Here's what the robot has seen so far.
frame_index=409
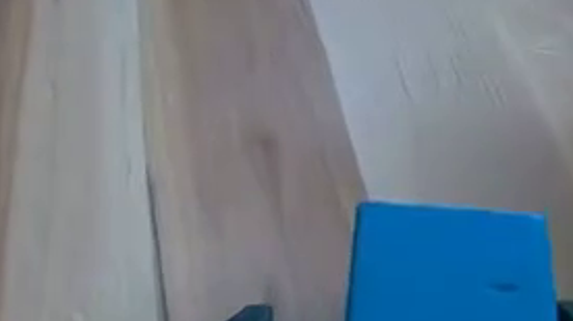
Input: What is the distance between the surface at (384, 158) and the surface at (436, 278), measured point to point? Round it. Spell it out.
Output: two inches
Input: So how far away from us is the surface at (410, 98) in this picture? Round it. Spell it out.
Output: six inches
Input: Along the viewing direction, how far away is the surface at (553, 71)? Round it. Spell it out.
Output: six inches
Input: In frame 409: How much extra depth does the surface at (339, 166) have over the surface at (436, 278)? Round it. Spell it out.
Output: two inches
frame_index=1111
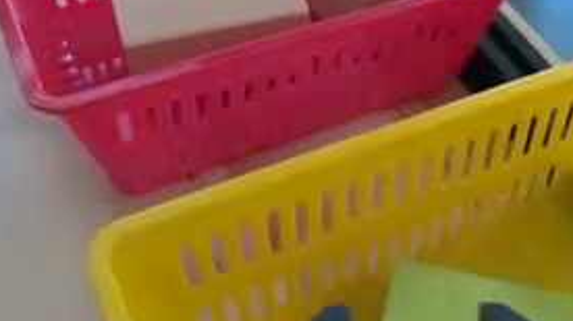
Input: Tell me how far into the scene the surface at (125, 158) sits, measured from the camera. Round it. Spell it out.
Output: eight inches
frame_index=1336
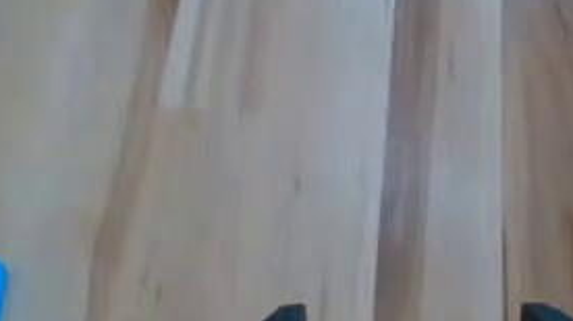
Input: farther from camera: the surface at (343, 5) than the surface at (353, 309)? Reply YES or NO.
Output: YES
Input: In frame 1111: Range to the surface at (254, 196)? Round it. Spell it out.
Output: six inches
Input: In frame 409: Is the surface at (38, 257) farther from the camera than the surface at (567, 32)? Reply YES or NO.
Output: NO
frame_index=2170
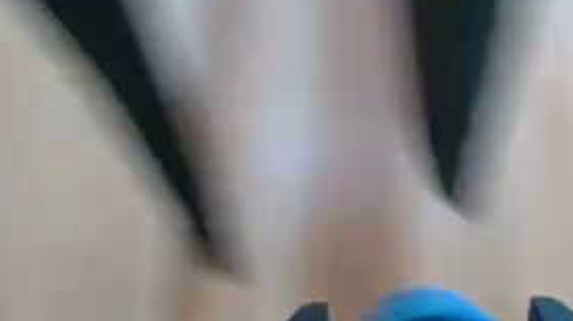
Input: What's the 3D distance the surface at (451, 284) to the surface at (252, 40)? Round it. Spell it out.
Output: five inches
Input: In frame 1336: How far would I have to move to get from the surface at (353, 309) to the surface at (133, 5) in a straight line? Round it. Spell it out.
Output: six inches
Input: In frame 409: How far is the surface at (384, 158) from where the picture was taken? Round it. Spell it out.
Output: six inches
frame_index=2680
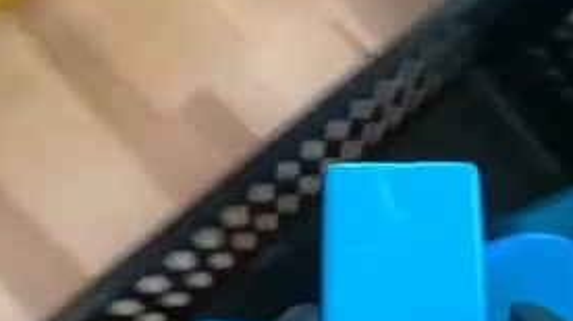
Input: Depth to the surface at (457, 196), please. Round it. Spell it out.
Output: four inches
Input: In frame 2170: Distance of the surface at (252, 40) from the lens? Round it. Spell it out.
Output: eleven inches
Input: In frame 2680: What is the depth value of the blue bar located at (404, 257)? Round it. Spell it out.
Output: four inches
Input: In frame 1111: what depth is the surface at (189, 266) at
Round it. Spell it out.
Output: six inches
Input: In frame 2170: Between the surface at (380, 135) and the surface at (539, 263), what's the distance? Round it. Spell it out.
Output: three inches
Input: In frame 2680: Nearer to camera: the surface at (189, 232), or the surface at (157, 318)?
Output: the surface at (189, 232)
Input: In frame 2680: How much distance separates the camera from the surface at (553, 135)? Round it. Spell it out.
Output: seven inches
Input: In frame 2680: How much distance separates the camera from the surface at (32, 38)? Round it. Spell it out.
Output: seven inches
